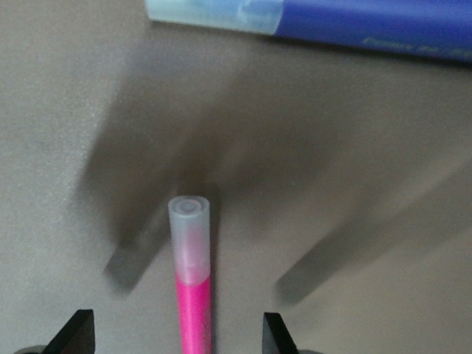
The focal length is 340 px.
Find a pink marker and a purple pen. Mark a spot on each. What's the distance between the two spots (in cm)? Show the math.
Pink marker: pixel (193, 336), depth ≈ 16.6 cm
Purple pen: pixel (351, 21), depth ≈ 8.8 cm
Difference in the image plane ≈ 12.1 cm
Depth difference = 16.6 - 8.8 = 7.8 cm
Distance = √(difference in the image plane² + depth difference²) = √(12.1² + 7.8²) = 14.4 cm
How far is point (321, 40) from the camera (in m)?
0.094
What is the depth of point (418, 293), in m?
0.151
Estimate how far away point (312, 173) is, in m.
0.123
